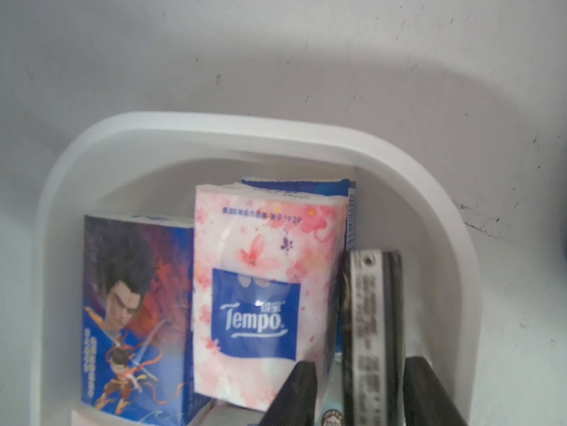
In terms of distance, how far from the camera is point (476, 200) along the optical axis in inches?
4.37

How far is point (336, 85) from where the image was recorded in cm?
13.0

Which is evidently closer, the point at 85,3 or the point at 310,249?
the point at 310,249

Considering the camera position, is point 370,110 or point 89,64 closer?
point 370,110

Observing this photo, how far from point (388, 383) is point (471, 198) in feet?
0.272

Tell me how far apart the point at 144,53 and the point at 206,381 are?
0.159 metres

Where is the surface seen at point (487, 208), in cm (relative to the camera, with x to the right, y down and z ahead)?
(9.3, -0.2, 11.0)

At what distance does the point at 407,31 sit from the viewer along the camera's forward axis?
0.117m

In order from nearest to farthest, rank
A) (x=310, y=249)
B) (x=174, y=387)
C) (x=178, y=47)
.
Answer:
(x=310, y=249) < (x=174, y=387) < (x=178, y=47)

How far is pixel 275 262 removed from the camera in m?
0.093

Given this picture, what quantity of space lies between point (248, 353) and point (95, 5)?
197 millimetres

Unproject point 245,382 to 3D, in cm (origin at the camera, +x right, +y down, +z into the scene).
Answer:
(-1.2, 5.6, 10.1)

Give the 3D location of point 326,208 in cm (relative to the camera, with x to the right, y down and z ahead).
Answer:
(1.5, -0.1, 8.8)

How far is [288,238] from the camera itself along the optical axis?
9.1cm

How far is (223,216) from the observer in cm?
9.9

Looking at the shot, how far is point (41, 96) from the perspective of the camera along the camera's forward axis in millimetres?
196

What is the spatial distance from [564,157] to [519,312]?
6.8 centimetres

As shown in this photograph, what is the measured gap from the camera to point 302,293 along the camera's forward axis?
0.092 metres

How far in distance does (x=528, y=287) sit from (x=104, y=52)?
252 mm

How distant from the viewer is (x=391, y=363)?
81 millimetres

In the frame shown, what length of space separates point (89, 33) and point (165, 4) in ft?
0.169

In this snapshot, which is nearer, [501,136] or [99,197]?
[501,136]

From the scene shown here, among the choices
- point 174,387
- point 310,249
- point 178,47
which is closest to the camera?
point 310,249
